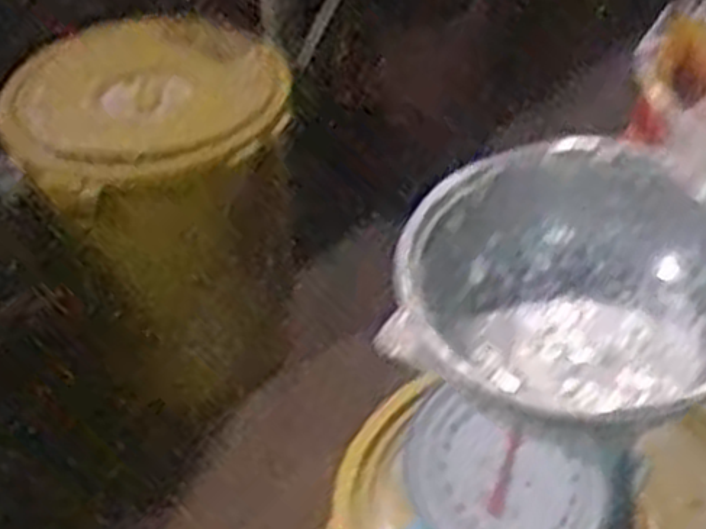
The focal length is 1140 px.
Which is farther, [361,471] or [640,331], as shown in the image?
[361,471]

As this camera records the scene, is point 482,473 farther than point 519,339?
Yes

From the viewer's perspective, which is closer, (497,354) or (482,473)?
(497,354)

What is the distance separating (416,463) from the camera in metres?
1.11

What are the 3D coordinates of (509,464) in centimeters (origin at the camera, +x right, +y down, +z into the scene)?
(14.7, 18.7, 105.9)

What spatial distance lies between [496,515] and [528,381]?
0.20m

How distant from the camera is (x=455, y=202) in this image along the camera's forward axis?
96.6 centimetres

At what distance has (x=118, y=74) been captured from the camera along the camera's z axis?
161.7cm

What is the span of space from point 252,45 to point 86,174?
1.046ft

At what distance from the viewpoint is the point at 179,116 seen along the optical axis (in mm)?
1678

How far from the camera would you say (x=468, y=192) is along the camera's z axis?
3.173 feet

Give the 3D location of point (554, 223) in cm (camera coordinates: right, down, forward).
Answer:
(18.1, -3.6, 100.7)

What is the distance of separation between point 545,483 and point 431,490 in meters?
0.13

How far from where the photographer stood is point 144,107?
5.411 ft

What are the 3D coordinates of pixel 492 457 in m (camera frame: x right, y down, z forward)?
(0.132, 0.182, 1.069)

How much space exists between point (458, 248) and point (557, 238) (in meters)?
0.10

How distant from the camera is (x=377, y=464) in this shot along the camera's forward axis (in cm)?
117.4

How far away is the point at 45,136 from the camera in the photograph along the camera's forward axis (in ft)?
4.91

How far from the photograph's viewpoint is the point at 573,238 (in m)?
1.02

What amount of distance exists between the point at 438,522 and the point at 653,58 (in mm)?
601

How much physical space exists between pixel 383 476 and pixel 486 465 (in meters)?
0.14
